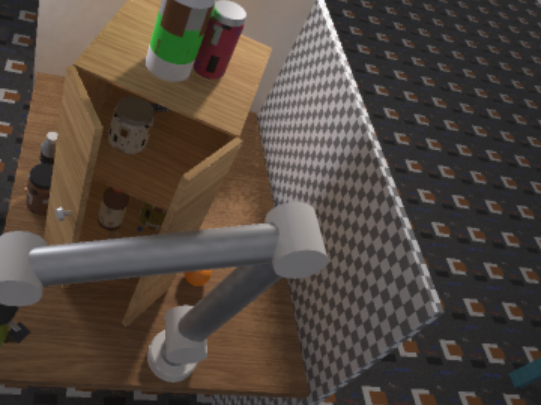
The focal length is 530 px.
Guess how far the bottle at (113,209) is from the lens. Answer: 1.27 m
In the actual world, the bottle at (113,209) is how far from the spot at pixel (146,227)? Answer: 0.14 m
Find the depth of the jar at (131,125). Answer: 1.10 m
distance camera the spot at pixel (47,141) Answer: 1.28 m
